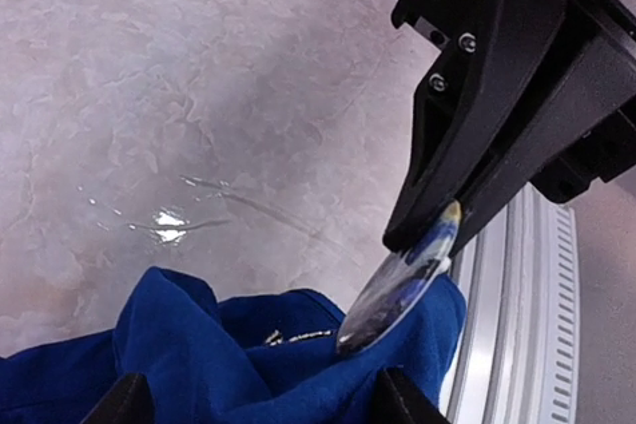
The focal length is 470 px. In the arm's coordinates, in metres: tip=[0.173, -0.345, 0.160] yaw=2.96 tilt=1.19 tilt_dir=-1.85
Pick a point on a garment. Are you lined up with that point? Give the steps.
Garment: at (246, 407)
Where the gripper would land, going straight down: (254, 395)
Gap right in the picture: about -0.001 m
Gap up in the picture: about -0.003 m
Picture right, in the arm's axes = (cos(yaw), sin(yaw)) = (cos(2.96), sin(2.96)) = (-0.984, 0.181)
Picture up, in the arm's axes = (-sin(yaw), cos(yaw)) = (-0.181, -0.984)
Move = gap right * picture right + gap up * picture up = -0.001 * (-0.984, 0.181) + (-0.003) * (-0.181, -0.984) = (0.002, 0.003) m
New position = tip + move = (0.173, -0.345) + (0.002, 0.003) = (0.175, -0.342) m
Length of the move = sqrt(0.002^2 + 0.003^2) = 0.004 m
Lined up (within 0.02 m)? 0.004 < 0.02, so yes
